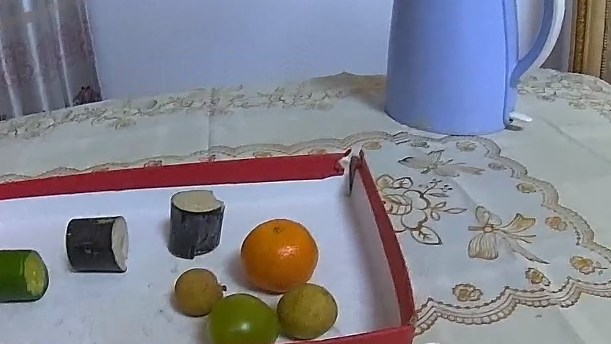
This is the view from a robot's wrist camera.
Q1. In the real world, how wide is the dark cut cylinder at 197,212? I need it in meters.
A1. 0.03

Q2. What's the depth of the blue kettle in this frame? I need it in meters.
A2. 0.47

